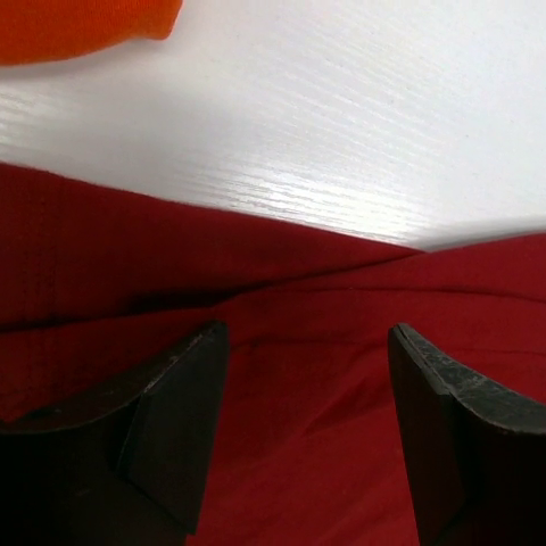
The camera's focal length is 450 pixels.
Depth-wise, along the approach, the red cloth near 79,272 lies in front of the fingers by 0.3 inches.
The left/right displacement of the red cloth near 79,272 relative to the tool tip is 2.8 inches to the left.
